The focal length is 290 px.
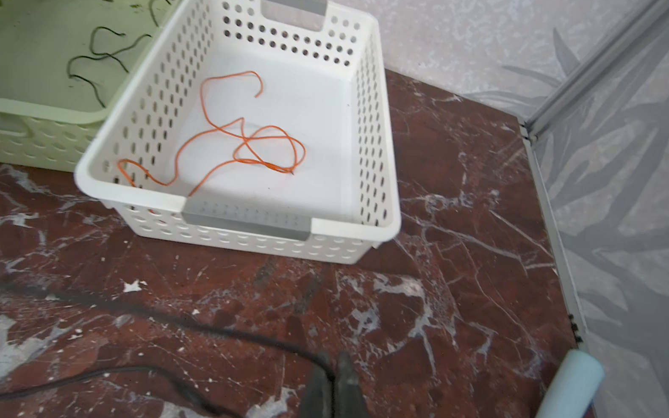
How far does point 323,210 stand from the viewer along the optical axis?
294 mm

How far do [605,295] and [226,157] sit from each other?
0.469 metres

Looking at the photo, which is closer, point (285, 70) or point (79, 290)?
point (79, 290)

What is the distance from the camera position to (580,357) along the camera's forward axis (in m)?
0.255

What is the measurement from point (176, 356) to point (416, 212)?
0.844 feet

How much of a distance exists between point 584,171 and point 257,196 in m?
0.468

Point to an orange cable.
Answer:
(214, 130)

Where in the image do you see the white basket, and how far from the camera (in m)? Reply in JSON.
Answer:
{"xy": [152, 89], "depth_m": 0.230}

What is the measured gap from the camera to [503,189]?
381 mm

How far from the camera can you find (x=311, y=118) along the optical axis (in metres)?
0.354

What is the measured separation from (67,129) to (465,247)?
371 mm

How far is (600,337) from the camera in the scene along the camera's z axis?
345 millimetres

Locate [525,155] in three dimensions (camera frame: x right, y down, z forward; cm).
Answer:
(28.6, -7.5, 43.0)

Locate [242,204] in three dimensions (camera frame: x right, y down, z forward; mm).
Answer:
(-90, -5, 275)

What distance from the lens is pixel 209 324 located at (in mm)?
223

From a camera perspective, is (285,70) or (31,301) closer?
(31,301)

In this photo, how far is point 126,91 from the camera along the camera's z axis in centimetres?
20.5

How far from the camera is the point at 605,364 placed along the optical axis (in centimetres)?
33.4

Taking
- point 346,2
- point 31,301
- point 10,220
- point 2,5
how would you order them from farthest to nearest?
point 346,2, point 2,5, point 10,220, point 31,301
